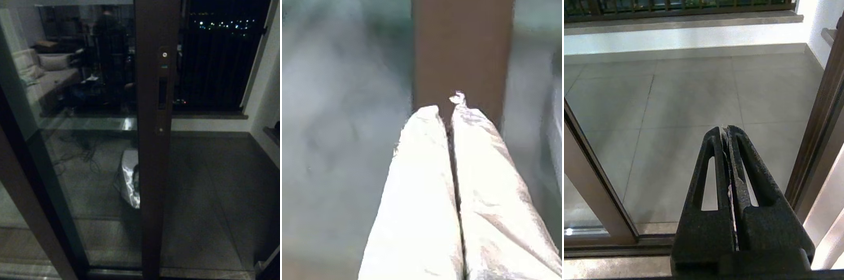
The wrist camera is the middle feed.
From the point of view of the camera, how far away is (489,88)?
557 mm

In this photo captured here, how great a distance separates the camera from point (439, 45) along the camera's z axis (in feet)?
1.68

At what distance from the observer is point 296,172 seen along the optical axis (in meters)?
0.73

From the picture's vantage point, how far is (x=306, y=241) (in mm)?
846
